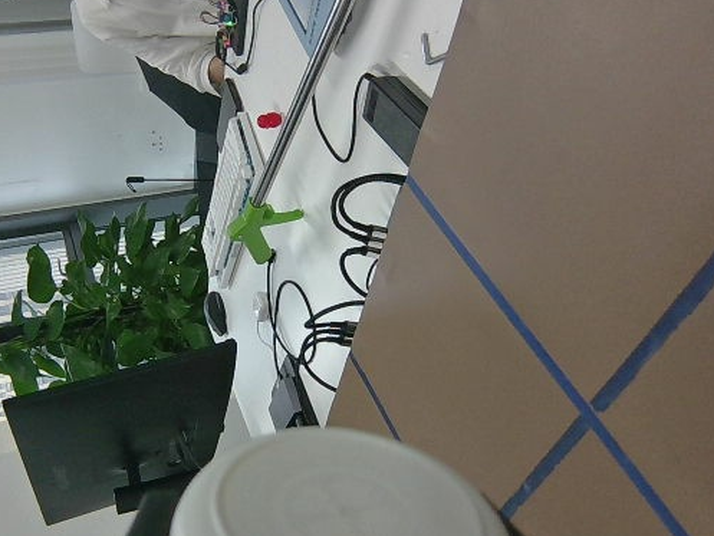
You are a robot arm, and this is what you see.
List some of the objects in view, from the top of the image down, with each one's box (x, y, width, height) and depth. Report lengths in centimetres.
- black power adapter: [362, 76, 66, 89]; 65.2 cm
- white keyboard: [201, 112, 62, 177]; 112.6 cm
- red plastic object: [257, 112, 26, 16]; 99.5 cm
- green plastic clamp: [227, 203, 76, 61]; 93.5 cm
- black computer mouse: [204, 290, 23, 46]; 156.3 cm
- black monitor: [3, 341, 234, 184]; 99.6 cm
- black power adapter: [269, 355, 50, 75]; 112.8 cm

